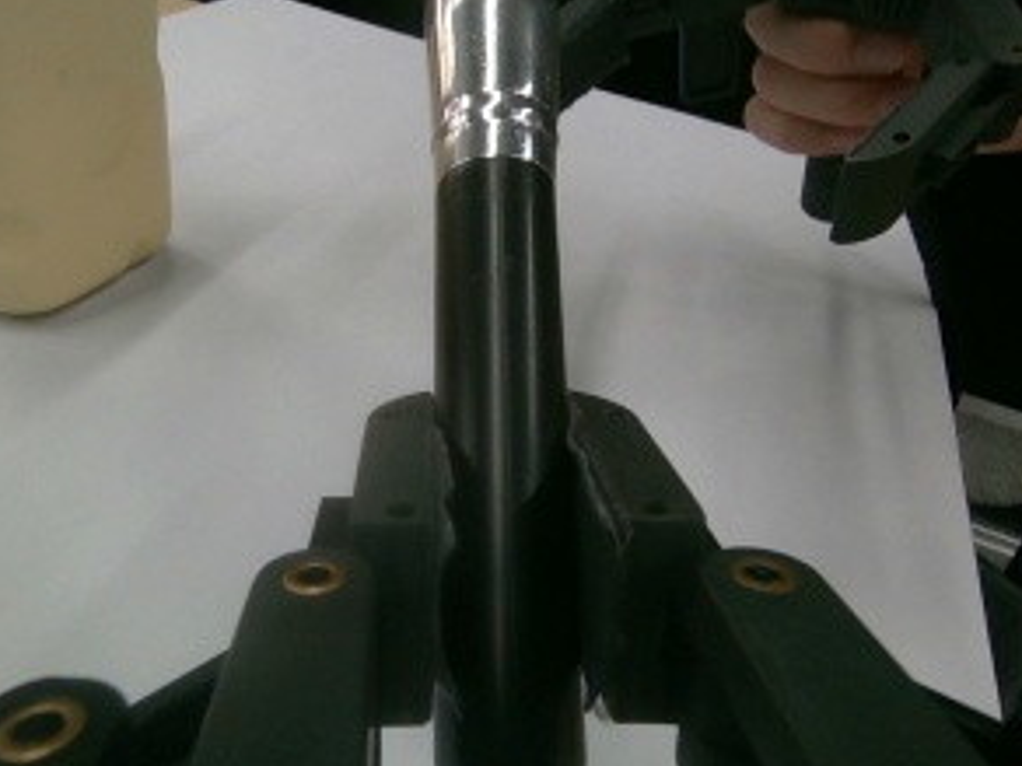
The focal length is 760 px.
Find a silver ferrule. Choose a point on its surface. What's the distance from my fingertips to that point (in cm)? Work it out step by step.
Where the fingertips would meet: at (489, 460), depth ≈ 11.4 cm
Silver ferrule: at (498, 92), depth ≈ 8.6 cm
Ahead = object depth − fingertip depth = 8.6 − 11.4 = -2.8 cm
Right of the fingertips ≈ -0.1 cm
Down from the fingertips ≈ -4.4 cm
Total distance = √(ahead² + right² + down²) = √((-2.8)² + (-0.1)² + (-4.4)²) = 5.2 cm
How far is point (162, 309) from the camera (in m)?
0.273
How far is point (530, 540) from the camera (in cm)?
8.1
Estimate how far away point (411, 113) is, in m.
0.449
